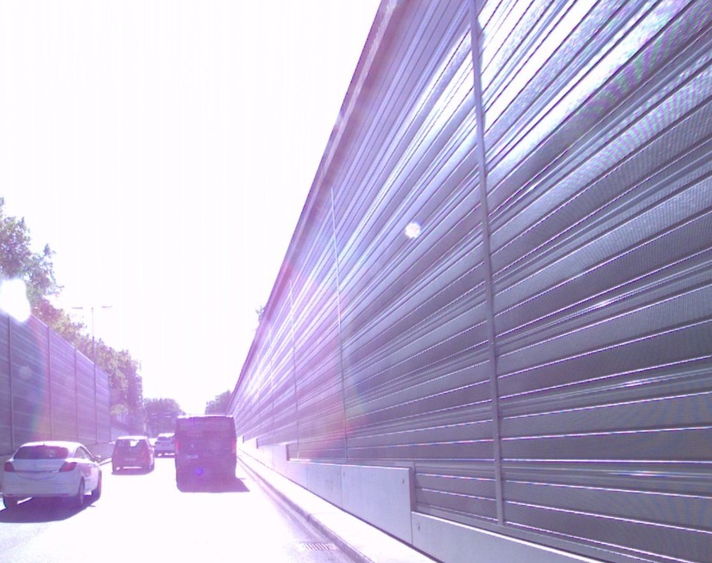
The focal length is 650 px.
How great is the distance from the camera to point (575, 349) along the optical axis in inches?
186

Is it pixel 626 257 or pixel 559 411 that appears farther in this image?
pixel 559 411

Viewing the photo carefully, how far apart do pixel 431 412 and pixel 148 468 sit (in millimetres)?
20122

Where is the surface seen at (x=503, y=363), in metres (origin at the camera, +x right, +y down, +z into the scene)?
(1.13, 0.69, 5.68)

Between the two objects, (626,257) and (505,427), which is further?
(505,427)

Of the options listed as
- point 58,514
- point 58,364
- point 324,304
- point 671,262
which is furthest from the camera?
point 58,364

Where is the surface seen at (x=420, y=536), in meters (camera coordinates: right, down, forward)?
(0.74, 2.86, 7.36)

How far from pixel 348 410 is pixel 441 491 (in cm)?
447

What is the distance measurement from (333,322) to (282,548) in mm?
5126

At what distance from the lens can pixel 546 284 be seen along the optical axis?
512 centimetres

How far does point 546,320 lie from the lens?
16.8ft

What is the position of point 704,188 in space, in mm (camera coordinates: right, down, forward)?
(1581, -371, 3801)

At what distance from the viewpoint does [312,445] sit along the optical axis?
1485 cm

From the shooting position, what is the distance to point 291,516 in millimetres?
11259

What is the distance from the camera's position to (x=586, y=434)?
453 centimetres

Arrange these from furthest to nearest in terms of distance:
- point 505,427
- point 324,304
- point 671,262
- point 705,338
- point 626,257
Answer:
point 324,304 → point 505,427 → point 626,257 → point 671,262 → point 705,338

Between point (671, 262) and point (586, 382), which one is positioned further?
point (586, 382)

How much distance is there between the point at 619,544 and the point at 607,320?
1320mm

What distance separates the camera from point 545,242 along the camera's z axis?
17.2 feet

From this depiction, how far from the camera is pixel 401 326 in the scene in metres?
8.32

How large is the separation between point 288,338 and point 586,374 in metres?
14.8

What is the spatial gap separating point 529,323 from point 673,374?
155cm

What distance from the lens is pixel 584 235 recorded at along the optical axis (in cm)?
474
